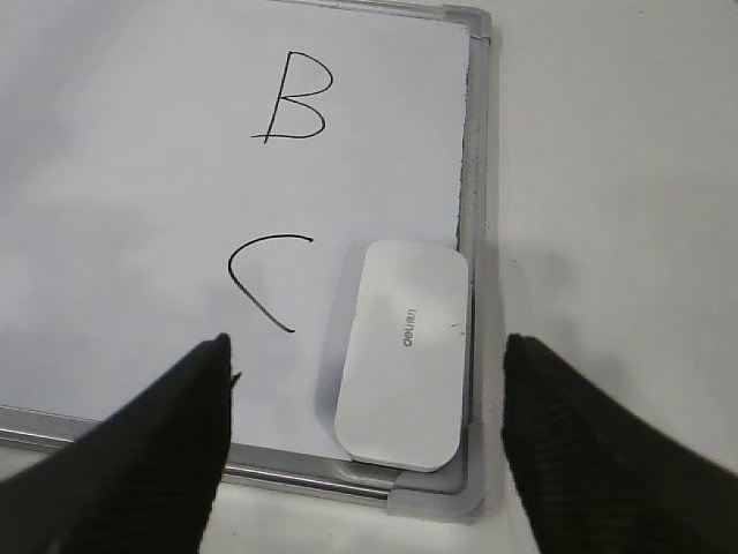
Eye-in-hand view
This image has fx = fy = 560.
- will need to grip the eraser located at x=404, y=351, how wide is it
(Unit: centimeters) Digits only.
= 6.0
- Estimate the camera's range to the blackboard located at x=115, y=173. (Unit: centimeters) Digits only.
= 39.6
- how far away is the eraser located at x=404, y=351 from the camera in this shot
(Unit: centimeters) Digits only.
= 28.9
